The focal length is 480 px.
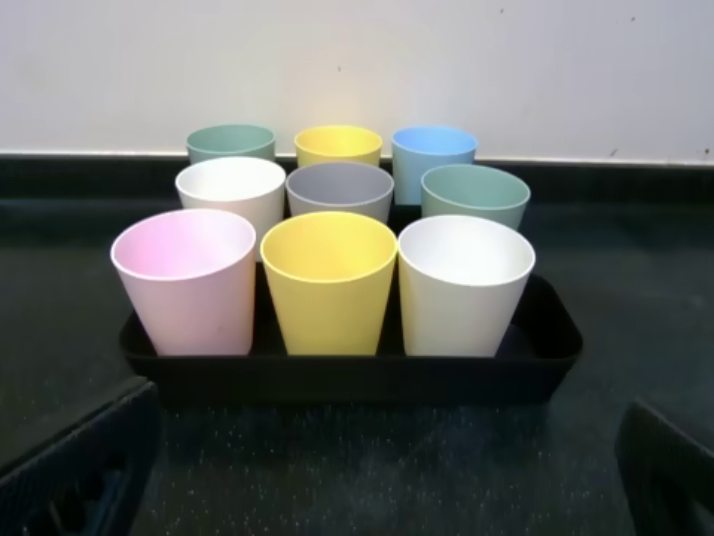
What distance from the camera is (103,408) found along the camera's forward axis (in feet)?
0.302

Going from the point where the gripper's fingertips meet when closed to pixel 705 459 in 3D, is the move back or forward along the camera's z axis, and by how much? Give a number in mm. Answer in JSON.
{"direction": "back", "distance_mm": 30}

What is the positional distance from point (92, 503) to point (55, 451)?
0.059 feet

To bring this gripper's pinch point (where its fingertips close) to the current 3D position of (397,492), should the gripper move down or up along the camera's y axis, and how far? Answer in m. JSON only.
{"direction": "down", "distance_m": 0.074}

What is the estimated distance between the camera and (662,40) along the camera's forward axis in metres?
0.437

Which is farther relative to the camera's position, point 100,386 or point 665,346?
point 665,346

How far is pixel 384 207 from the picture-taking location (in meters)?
0.324

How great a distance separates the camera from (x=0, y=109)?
0.449 m

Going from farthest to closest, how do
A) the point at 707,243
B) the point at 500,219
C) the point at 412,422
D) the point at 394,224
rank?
the point at 707,243 > the point at 394,224 > the point at 500,219 > the point at 412,422

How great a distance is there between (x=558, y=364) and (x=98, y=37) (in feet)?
1.471

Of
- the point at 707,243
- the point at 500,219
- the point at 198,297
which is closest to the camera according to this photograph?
the point at 198,297

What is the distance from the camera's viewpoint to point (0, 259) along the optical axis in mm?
402

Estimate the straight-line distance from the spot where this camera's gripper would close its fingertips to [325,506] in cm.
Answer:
15.4

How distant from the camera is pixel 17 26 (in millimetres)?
414

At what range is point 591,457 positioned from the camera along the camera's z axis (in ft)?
0.833

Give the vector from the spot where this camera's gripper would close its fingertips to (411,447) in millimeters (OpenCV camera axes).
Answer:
(27, 60, 160)

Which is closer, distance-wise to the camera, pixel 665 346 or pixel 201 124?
pixel 665 346

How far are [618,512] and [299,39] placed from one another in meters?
0.415

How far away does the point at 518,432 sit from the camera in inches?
10.51

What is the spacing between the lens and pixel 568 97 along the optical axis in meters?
0.460

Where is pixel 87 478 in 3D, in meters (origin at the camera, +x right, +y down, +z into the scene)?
(-0.047, 0.037, 0.085)

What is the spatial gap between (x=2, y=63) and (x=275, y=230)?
351mm

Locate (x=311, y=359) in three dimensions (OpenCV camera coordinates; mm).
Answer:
(-24, 48, 256)

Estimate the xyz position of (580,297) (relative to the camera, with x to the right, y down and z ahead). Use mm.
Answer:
(178, 23, 379)

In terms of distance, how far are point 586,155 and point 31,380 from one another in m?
0.512

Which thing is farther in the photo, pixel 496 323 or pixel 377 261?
pixel 377 261

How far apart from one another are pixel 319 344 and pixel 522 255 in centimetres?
12.3
